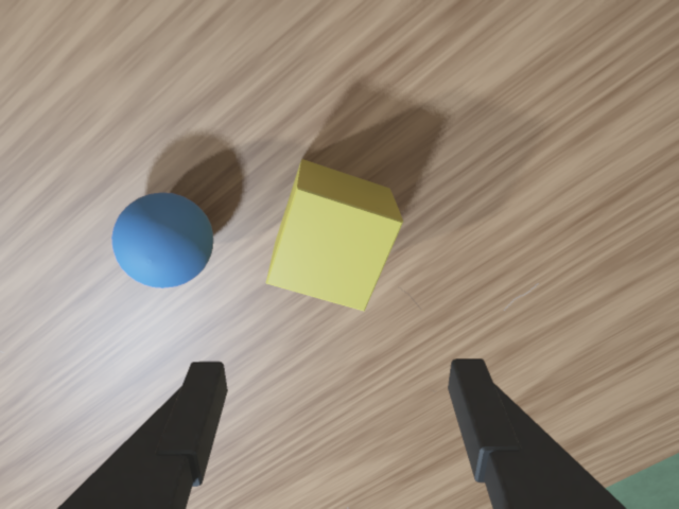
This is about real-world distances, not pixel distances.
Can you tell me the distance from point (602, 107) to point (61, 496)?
0.362m

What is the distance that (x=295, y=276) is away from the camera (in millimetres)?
185

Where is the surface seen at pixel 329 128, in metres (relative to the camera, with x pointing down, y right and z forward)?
(-0.053, -0.004, 0.202)

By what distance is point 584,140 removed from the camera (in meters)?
0.207

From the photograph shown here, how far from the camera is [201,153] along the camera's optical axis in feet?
0.672

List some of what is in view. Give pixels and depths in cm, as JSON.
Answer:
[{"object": "ball", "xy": [162, 240], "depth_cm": 18.1}, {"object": "block", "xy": [334, 237], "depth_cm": 17.8}]

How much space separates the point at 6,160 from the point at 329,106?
13.9 cm

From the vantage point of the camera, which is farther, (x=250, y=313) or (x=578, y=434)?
(x=578, y=434)

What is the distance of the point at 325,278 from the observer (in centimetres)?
18.6

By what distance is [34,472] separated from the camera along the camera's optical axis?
283mm

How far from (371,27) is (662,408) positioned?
0.264 m

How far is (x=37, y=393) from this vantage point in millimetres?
258

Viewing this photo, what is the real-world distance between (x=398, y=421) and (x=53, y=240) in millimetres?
202

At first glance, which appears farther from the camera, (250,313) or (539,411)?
(539,411)

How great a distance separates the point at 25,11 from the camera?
0.590 feet

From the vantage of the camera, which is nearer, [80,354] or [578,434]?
[80,354]

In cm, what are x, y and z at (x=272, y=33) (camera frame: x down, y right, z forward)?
(-8.6, -2.6, 18.6)

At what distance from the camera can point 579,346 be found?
255mm
